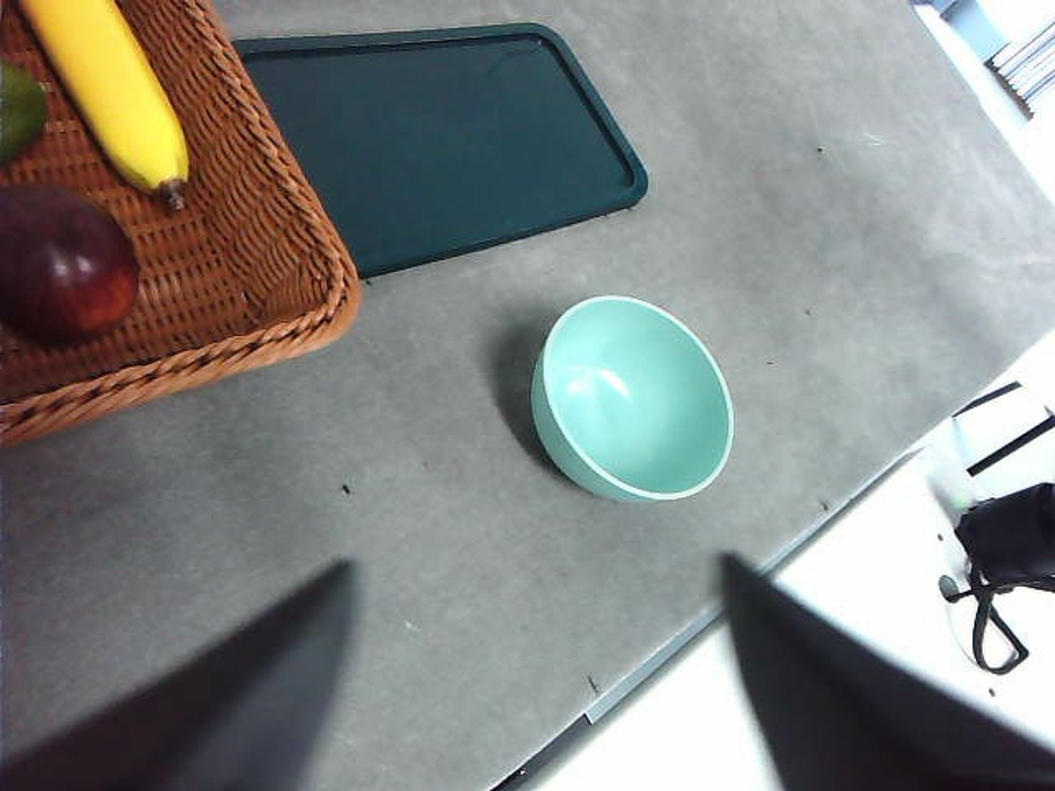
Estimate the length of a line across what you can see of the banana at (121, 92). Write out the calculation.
Actual span ≈ 3.7 cm
Edges: (83, 114), (154, 75)
Span in pixels = √((154 - 83)² + (114 - 75)²) = 81 px
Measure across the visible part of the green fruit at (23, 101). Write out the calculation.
Actual span ≈ 3.4 cm
Edges: (23, 71), (23, 150)
Span in pixels = 150 - 71 = 79 px
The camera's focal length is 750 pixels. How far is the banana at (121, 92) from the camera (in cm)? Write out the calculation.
Distance = focal length × actual span / span in pixels = 750 × 3.7 / 81 = 34.3 cm
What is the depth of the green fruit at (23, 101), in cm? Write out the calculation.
Distance = focal length × actual span / span in pixels = 750 × 3.4 / 79 = 32.3 cm
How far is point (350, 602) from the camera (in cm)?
12.0
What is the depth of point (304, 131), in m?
0.438
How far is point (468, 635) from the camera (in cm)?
36.6
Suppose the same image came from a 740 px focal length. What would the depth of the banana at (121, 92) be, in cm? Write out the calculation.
Distance = focal length × actual span / span in pixels = 740 × 3.7 / 81 = 33.8 cm
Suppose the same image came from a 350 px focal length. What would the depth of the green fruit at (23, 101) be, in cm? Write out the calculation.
Distance = focal length × actual span / span in pixels = 350 × 3.4 / 79 = 15.1 cm
